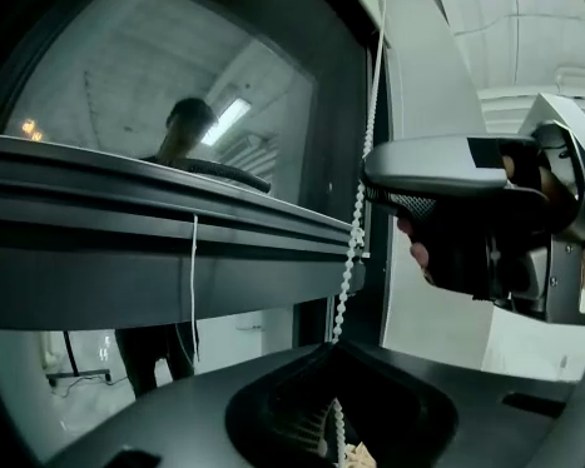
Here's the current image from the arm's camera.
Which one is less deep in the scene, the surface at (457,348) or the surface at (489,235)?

the surface at (489,235)

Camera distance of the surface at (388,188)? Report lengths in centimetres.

around 9.7 centimeters

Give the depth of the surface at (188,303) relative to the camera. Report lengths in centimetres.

around 17.5 centimeters

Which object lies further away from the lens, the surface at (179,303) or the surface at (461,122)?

the surface at (461,122)

